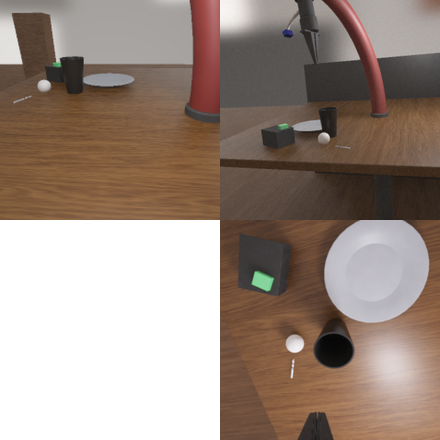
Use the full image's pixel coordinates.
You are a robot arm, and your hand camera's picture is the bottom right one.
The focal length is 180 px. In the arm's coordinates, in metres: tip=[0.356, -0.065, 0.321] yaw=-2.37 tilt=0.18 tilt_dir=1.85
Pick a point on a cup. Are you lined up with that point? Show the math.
Cup: at (334, 345)
Where the gripper would land: (331, 325)
Offset right in the image ≈ 0.006 m
Offset up in the image ≈ -0.054 m
Image right, in the arm's axes = (cos(yaw), sin(yaw)) = (cos(-2.37), sin(-2.37)) = (-0.717, -0.697)
Image up, in the arm's axes = (-sin(yaw), cos(yaw)) = (0.697, -0.717)
Move = offset right × image right + offset up × image up = 0.006 × (-0.717, -0.697) + (-0.054) × (0.697, -0.717) = (-0.042, 0.035) m
Target = tip + move = (0.356, -0.065) + (-0.042, 0.035) = (0.314, -0.030) m
Distance to move = √((-0.042)² + 0.035²) = 0.055 m
Lined up (within 0.02 m)? 0.055 ≥ 0.02, so no
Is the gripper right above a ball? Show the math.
Ball: at (295, 343)
Where the gripper would land: (331, 325)
Offset right in the image ≈ -0.085 m
Offset up in the image ≈ -0.049 m
Image right, in the arm's axes = (cos(yaw), sin(yaw)) = (cos(-2.37), sin(-2.37)) = (-0.717, -0.697)
Image up, in the arm's axes = (-sin(yaw), cos(yaw)) = (0.697, -0.717)
Move = offset right × image right + offset up × image up = -0.085 × (-0.717, -0.697) + (-0.049) × (0.697, -0.717) = (0.027, 0.094) m
Target = tip + move = (0.356, -0.065) + (0.027, 0.094) = (0.383, 0.029) m
Distance to move = √(0.027² + 0.094²) = 0.098 m
Lined up (within 0.02 m)? 0.098 ≥ 0.02, so no
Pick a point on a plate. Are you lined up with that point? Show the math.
Plate: at (376, 269)
Where the gripper would land: (331, 325)
Offset right in the image ≈ 0.093 m
Offset up in the image ≈ 0.105 m
Image right, in the arm's axes = (cos(yaw), sin(yaw)) = (cos(-2.37), sin(-2.37)) = (-0.717, -0.697)
Image up, in the arm's axes = (-sin(yaw), cos(yaw)) = (0.697, -0.717)
Move = offset right × image right + offset up × image up = 0.093 × (-0.717, -0.697) + 0.105 × (0.697, -0.717) = (0.007, -0.140) m
Target = tip + move = (0.356, -0.065) + (0.007, -0.140) = (0.363, -0.205) m
Distance to move = √(0.007² + (-0.140)²) = 0.140 m
Lined up (within 0.02 m)? 0.140 ≥ 0.02, so no
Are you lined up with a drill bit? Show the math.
Drill bit: at (292, 368)
Where the gripper would land: (331, 325)
Offset right in the image ≈ -0.108 m
Offset up in the image ≈ -0.142 m
Image right, in the arm's axes = (cos(yaw), sin(yaw)) = (cos(-2.37), sin(-2.37)) = (-0.717, -0.697)
Image up, in the arm's axes = (-sin(yaw), cos(yaw)) = (0.697, -0.717)
Move = offset right × image right + offset up × image up = -0.108 × (-0.717, -0.697) + (-0.142) × (0.697, -0.717) = (-0.022, 0.177) m
Target = tip + move = (0.356, -0.065) + (-0.022, 0.177) = (0.334, 0.112) m
Distance to move = √((-0.022)² + 0.177²) = 0.178 m
Lined up (within 0.02 m)? 0.178 ≥ 0.02, so no
